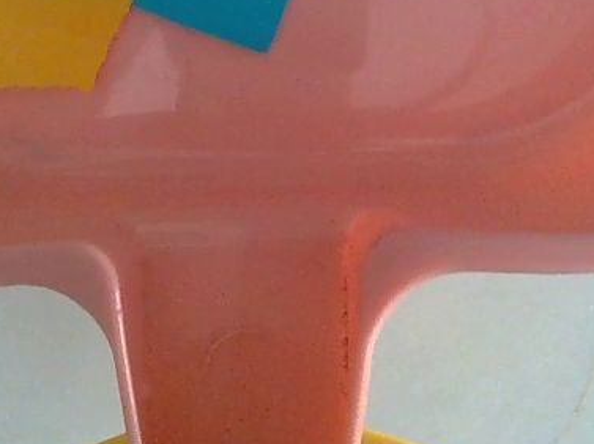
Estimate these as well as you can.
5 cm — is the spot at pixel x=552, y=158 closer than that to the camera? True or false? false
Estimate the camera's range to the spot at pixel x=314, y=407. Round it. about 7 cm
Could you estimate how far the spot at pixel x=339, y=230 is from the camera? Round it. about 7 cm
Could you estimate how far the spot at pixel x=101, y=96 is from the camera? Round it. about 9 cm
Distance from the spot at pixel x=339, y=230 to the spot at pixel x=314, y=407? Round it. about 2 cm
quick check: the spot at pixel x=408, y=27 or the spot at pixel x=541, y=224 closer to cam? the spot at pixel x=541, y=224
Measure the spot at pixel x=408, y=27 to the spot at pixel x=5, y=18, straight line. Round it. about 6 cm
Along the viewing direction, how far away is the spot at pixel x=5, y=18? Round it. about 8 cm
